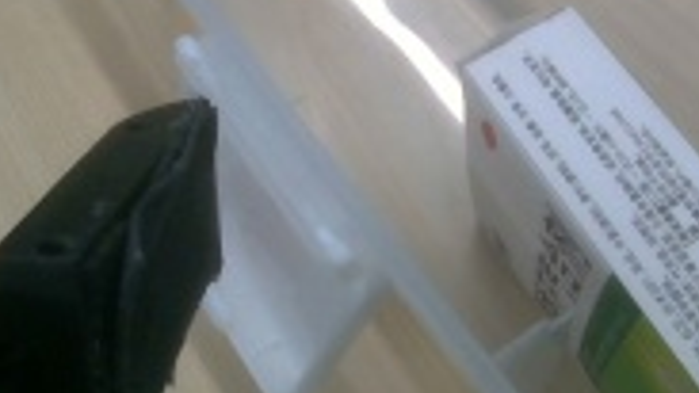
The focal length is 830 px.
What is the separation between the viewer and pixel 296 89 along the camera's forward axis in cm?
28.0

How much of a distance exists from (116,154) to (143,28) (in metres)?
0.225

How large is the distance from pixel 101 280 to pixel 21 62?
257mm

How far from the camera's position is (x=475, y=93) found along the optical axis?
0.164 meters

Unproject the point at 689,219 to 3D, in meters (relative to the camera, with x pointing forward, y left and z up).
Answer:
(0.144, -0.060, -0.004)

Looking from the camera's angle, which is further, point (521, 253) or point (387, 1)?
point (387, 1)

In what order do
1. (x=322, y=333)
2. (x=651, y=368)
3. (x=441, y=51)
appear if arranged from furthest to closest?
1. (x=441, y=51)
2. (x=322, y=333)
3. (x=651, y=368)

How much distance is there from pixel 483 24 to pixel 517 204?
0.114m

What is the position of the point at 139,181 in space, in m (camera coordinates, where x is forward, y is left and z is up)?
(0.081, 0.020, 0.002)

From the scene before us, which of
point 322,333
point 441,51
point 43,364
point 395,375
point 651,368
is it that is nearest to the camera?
point 43,364

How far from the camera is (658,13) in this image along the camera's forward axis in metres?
0.268

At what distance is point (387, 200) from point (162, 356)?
0.180m

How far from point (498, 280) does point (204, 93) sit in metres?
0.116

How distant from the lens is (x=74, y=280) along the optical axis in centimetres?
6.8

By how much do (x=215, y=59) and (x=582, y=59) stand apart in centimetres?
7.4

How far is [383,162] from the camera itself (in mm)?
266

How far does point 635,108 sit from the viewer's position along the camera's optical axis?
0.153 m

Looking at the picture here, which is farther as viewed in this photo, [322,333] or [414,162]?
[414,162]

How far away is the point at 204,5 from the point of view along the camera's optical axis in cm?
17.7

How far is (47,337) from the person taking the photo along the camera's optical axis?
0.070 meters

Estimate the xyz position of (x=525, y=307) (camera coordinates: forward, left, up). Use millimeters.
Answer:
(243, -51, -32)

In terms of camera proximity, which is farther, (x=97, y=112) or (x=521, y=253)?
(x=97, y=112)

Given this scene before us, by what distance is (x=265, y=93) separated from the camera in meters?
0.163
